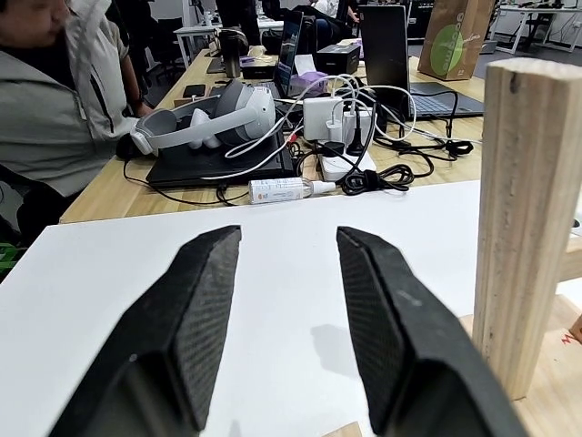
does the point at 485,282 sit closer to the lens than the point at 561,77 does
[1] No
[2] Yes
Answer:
[1] No
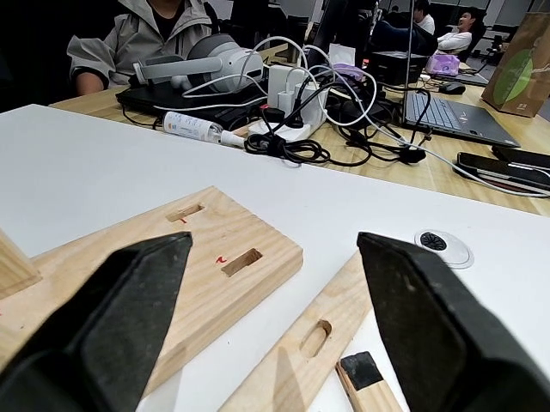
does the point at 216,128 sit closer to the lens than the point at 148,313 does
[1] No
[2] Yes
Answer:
[1] No
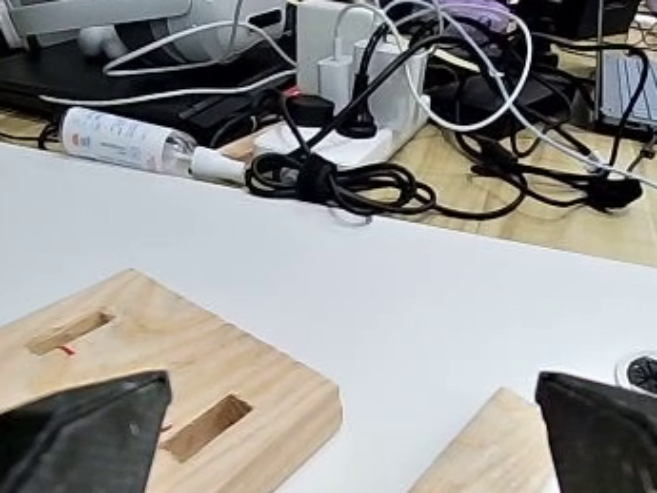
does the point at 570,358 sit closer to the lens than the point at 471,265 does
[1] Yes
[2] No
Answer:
[1] Yes
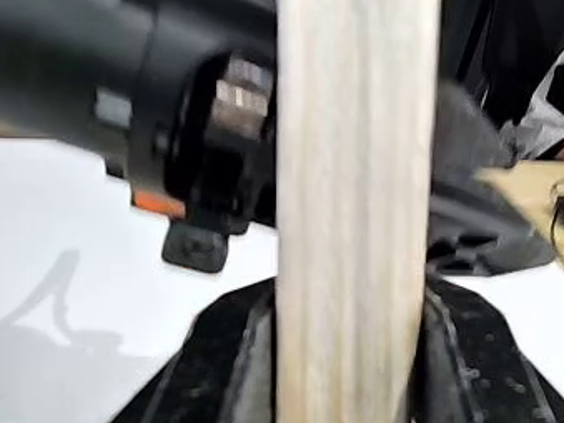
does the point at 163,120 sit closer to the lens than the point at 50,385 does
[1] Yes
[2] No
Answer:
[1] Yes
